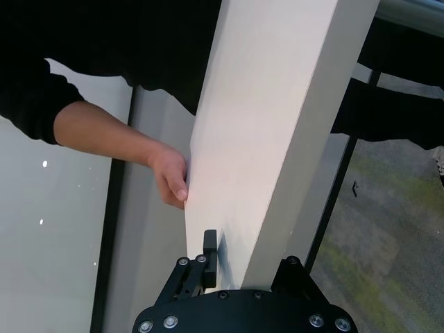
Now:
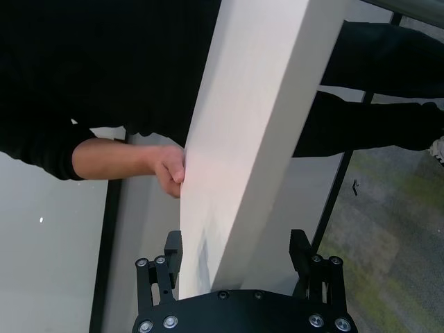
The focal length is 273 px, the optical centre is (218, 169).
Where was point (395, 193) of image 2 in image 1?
[394, 194]
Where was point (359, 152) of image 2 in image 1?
[358, 153]
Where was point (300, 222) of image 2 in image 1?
[300, 223]
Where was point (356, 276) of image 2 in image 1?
[356, 277]
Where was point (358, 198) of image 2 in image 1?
[357, 200]
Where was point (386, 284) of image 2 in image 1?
[386, 286]
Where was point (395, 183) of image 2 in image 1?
[394, 185]
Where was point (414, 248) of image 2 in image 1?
[414, 250]
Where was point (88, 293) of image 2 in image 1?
[89, 295]
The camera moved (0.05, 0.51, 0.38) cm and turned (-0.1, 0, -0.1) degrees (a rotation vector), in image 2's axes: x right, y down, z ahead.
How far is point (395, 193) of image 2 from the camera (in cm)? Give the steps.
In image 1: (394, 194)
Lens distortion: small
With the camera's turn undone = (394, 194) rotated by (0.1, 0, 0.1) degrees = (394, 194)
Parallax in x = 394 − 395 = -1 px, too small to triangulate
Depth by eye ≈ 99.2 cm
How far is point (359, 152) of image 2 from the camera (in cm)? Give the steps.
In image 1: (358, 153)
Lens distortion: small
With the camera's turn undone = (358, 153) rotated by (0.1, 0, 0.1) degrees = (358, 153)
Parallax in x = 358 − 359 = -1 px, too small to triangulate
Depth by eye ≈ 122.1 cm
